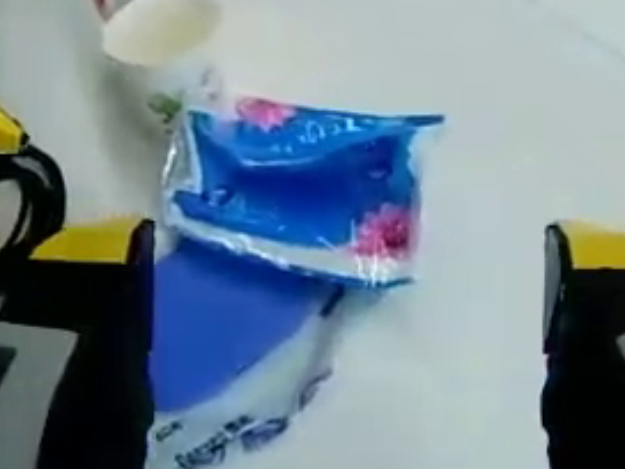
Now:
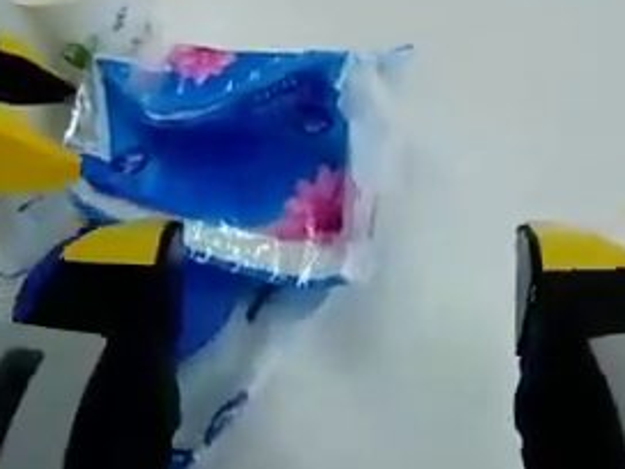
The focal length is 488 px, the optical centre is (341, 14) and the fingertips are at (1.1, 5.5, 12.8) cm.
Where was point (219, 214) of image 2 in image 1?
[299, 236]
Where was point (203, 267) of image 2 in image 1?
[284, 273]
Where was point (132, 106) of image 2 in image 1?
[222, 152]
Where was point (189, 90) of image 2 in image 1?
[259, 138]
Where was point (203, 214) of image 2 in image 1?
[285, 236]
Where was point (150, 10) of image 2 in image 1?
[220, 65]
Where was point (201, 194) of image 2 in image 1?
[284, 221]
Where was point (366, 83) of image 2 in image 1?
[427, 148]
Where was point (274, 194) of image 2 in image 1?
[346, 221]
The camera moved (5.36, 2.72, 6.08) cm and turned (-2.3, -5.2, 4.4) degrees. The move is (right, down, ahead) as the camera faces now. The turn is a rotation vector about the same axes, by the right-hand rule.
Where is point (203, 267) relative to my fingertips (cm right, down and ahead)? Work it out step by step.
In image 1: (284, 273)
Lens distortion: too large to triangulate
Estimated depth ~ 16.2 cm
Right of the camera ~ -5.3 cm
Down from the camera ~ 9.6 cm
Offset = (right, down, depth) - fingertips = (-5.3, 9.6, 16.2) - (1.1, 5.5, 12.8) = (-6.4, 4.1, 3.4) cm
Between the fingers? no
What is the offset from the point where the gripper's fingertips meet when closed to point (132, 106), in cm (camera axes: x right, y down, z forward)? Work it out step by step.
In image 1: (222, 152)
Lens distortion: large, but it has little effect on this depth
Corrected for the turn = (222, 152) rotated by (2.3, 5.2, -4.4) degrees = (279, 136)
Parallax in x = 279 - 132 = 147 px
Pixels from centre = 279 - 341 = -62 px
Depth = (focal length * move right - pixels from centre * move ahead) / parallax = (488 * 5.36 - (-62) * 6.08) / 147 = (2615.68 - (-376.96)) / 147 = 2992.64 / 147 = 20.4 cm
Right of the camera ~ -9.5 cm
Down from the camera ~ 4.2 cm
Offset = (right, down, depth) - fingertips = (-9.5, 4.2, 20.4) - (1.1, 5.5, 12.8) = (-10.6, -1.3, 7.6) cm
Between the fingers? no
